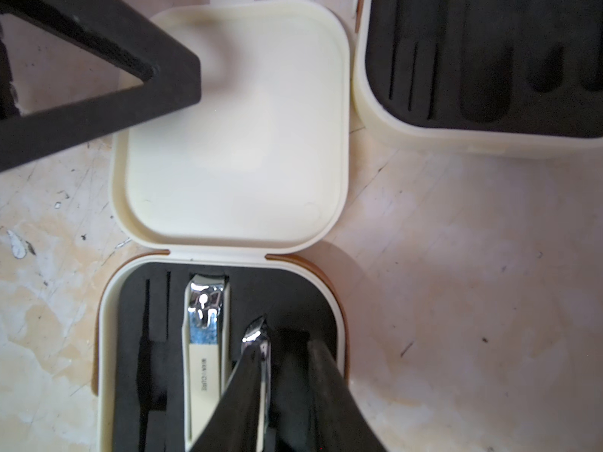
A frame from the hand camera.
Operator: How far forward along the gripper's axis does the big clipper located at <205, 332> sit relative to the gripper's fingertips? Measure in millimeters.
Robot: 15 millimeters.
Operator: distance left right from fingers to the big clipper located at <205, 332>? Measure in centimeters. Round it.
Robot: Left 3 centimeters.
